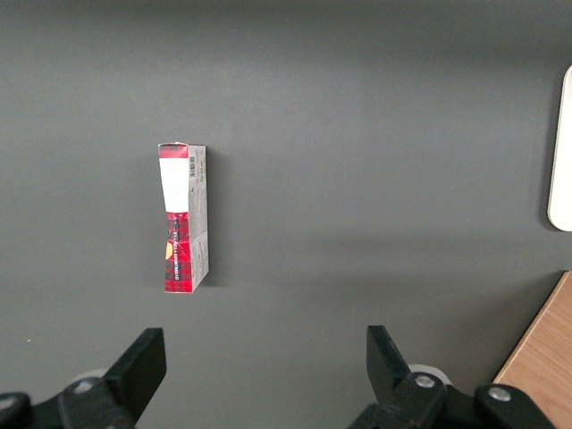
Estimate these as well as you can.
Could you estimate how far pixel (x=375, y=307) is from the camera in centimeters? A rough figure will do.
=> Roughly 59 centimetres from the viewpoint.
Determine whether pixel (x=500, y=221) is positioned at a distance of less than 100 centimetres from the camera. Reply YES or NO.
=> YES
Estimate how far from the lens pixel (x=508, y=178) is. Give it in centimeters. A rough figure will do.
=> Around 55 centimetres.
So how far is pixel (x=500, y=221) from pixel (x=508, y=178) in centimeters? A rough figure will do.
=> Around 7 centimetres, point to point.
How far from the camera would you say pixel (x=215, y=413) is in centimeters? A rough figure will do.
=> Close to 62 centimetres.
